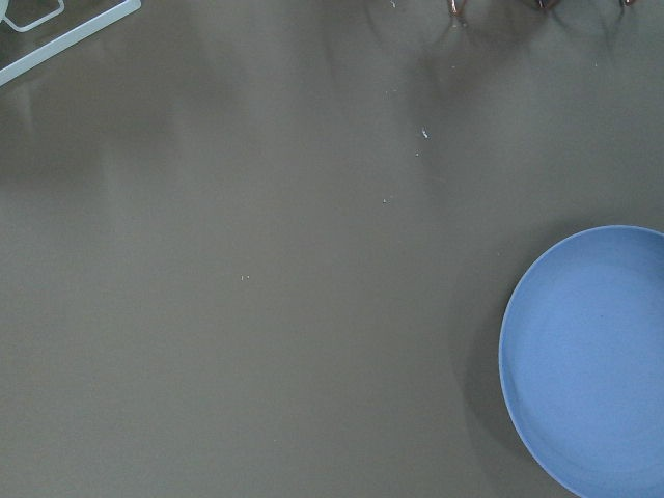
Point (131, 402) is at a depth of 36.7 centimetres.
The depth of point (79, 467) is 35.5 centimetres.
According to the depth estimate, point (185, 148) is 40.5 centimetres from the camera.
